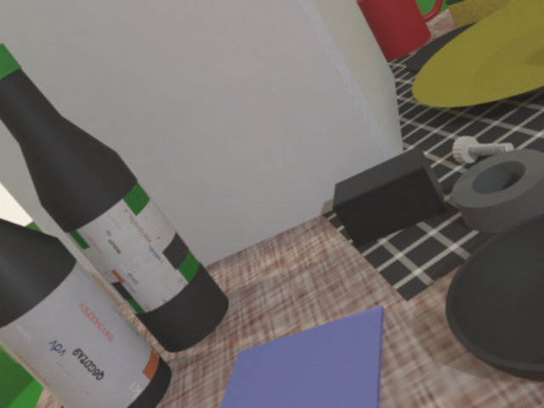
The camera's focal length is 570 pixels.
depth at the bottle at (x=50, y=311) ... 13.1 inches
depth of the spot at (x=50, y=189) ... 14.3 inches
the plate at (x=530, y=49) to the spot at (x=228, y=243) dist ... 12.6 inches
depth reading for the plate at (x=530, y=49) ... 19.8 inches
